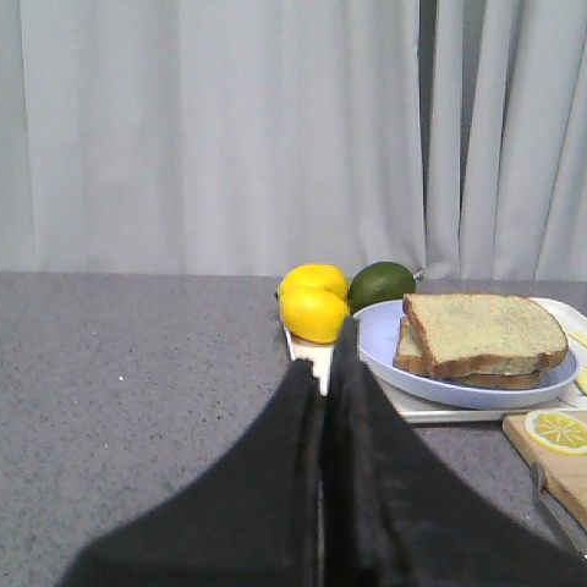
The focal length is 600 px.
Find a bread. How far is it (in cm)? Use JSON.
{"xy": [468, 330], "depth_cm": 55.8}
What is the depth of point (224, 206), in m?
0.793
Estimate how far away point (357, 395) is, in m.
0.100
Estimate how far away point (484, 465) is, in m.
0.464
